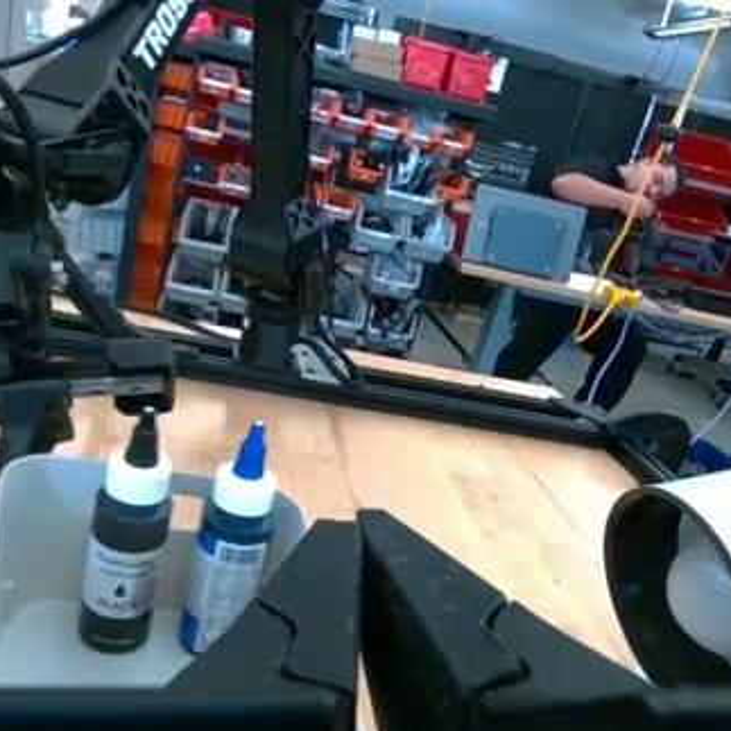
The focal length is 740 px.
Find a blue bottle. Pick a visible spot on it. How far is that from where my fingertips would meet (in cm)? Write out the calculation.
Where the fingertips would meet: pixel (356, 540), depth ≈ 10.9 cm
Blue bottle: pixel (238, 528), depth ≈ 32.0 cm
Ahead = object depth - fingertip depth = 32.0 - 10.9 = 21.1 cm
Right of the fingertips ≈ -3.0 cm
Down from the fingertips ≈ 3.1 cm
Straight-line distance = √(ahead² + right² + down²) = √(21.1² + (-3.0)² + 3.1²) = 21.5 cm
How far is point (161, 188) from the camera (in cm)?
238.7
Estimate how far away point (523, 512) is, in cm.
57.9
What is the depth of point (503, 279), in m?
2.15
